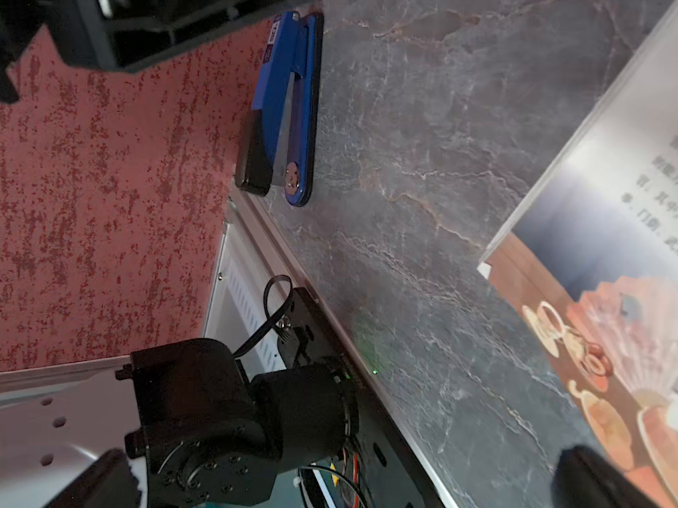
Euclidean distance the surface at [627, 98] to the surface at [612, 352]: 3.9 inches
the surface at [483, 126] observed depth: 9.5 inches
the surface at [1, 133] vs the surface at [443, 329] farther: the surface at [1, 133]
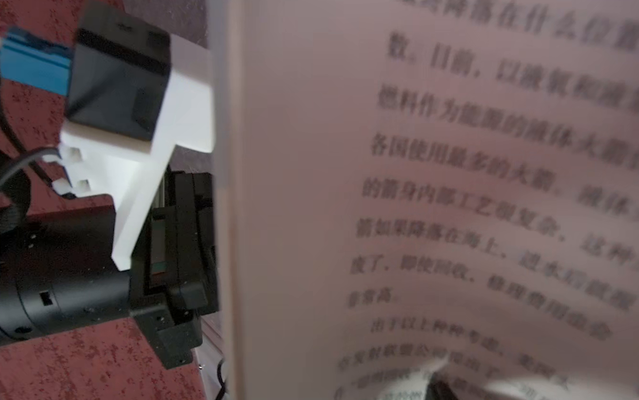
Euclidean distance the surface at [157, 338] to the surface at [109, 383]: 21.1 inches
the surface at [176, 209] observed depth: 7.0 inches
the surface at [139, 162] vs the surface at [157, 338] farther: the surface at [157, 338]
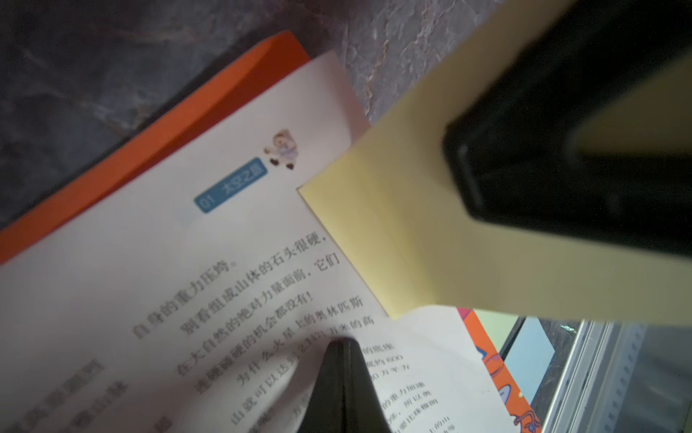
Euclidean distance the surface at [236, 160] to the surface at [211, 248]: 1.0 inches
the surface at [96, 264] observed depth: 2.5 inches
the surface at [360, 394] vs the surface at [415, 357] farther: the surface at [415, 357]
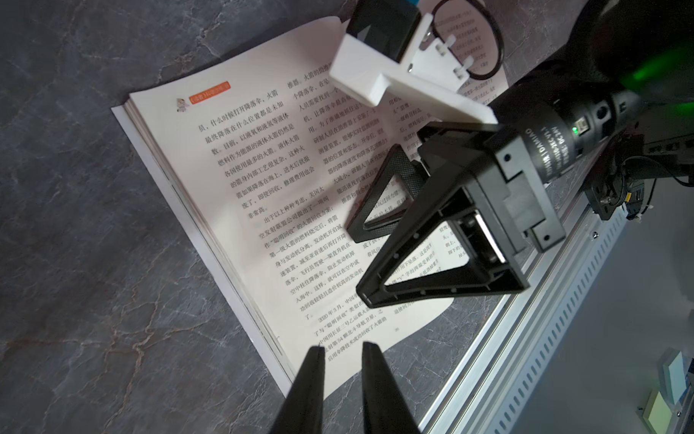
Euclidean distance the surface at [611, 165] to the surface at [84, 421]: 24.8 inches
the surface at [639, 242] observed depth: 17.2 inches
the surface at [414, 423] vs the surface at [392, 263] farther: the surface at [392, 263]
